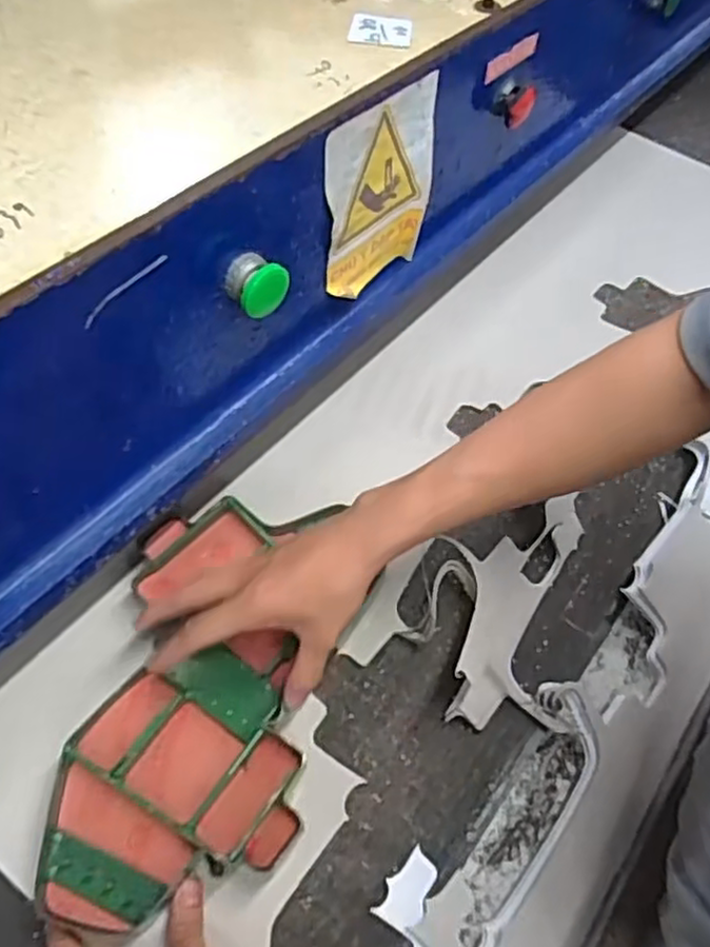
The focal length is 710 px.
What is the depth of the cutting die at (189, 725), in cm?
51.7
